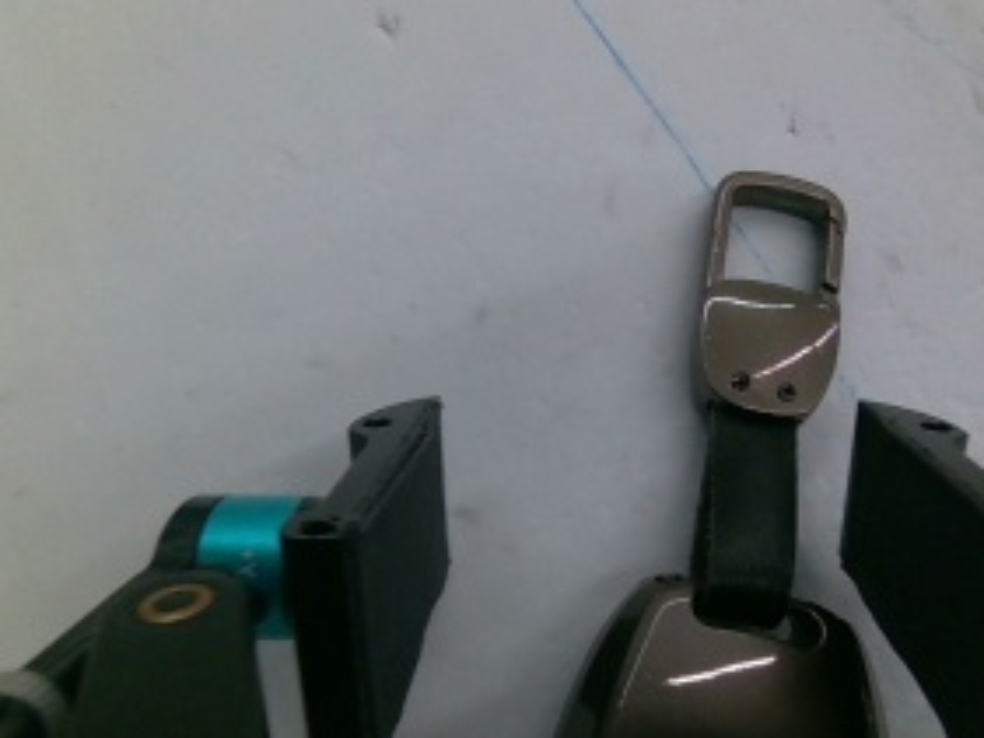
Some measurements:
The physical width of the metal clip comes out to 21 millimetres.
